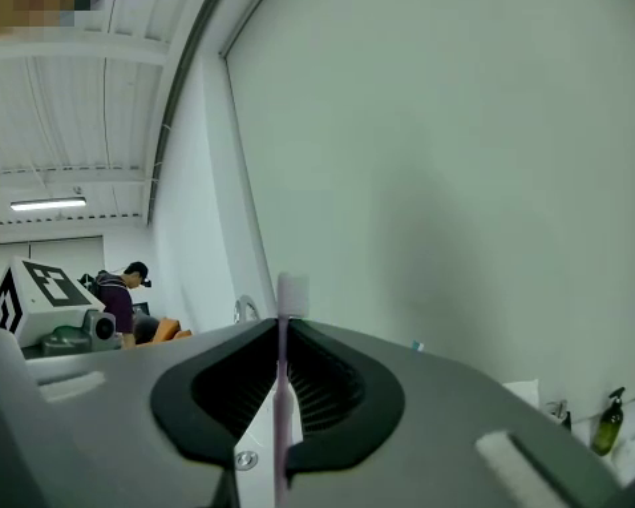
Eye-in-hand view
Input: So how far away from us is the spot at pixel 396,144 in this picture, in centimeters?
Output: 42.9 cm.
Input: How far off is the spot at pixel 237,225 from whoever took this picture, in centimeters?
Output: 77.4 cm.
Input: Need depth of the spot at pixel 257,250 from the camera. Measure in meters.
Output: 0.813 m.
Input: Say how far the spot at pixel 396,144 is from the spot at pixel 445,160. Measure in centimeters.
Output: 12.1 cm.
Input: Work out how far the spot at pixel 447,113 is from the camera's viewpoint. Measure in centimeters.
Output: 34.0 cm.
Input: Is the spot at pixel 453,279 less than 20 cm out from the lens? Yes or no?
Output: No.
